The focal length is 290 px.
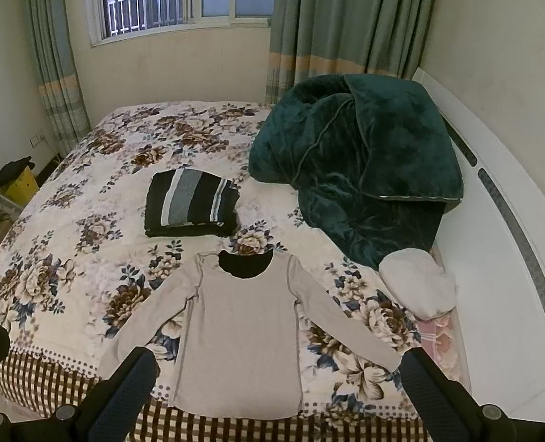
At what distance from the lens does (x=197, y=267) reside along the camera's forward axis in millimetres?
808

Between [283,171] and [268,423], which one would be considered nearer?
[268,423]

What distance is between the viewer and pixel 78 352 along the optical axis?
0.565 m

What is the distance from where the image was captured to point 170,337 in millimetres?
660

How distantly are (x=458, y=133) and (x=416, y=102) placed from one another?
0.680ft

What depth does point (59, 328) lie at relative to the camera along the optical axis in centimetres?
60.3

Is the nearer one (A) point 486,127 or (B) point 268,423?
(B) point 268,423

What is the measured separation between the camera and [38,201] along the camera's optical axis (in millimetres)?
999

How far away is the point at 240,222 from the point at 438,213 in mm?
718

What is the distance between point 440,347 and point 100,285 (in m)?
1.039

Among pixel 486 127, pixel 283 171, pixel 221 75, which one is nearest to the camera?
pixel 486 127

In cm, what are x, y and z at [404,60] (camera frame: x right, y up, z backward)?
(70.6, 91.3, -131.2)

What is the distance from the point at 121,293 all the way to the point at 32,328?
12.62 inches

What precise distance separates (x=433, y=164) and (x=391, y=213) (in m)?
0.234

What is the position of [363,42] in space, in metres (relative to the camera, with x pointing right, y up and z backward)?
(0.473, 0.984, -1.306)

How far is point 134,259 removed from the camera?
802 millimetres

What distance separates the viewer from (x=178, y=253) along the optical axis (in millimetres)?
838

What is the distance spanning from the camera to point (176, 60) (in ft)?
5.390

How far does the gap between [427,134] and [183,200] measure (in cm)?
85.1

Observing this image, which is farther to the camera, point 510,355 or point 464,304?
point 464,304

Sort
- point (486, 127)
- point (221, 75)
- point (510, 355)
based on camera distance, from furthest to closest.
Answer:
point (221, 75), point (486, 127), point (510, 355)

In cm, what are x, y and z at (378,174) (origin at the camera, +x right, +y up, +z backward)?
(35.1, 16.3, -92.0)

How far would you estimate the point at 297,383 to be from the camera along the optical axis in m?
0.612
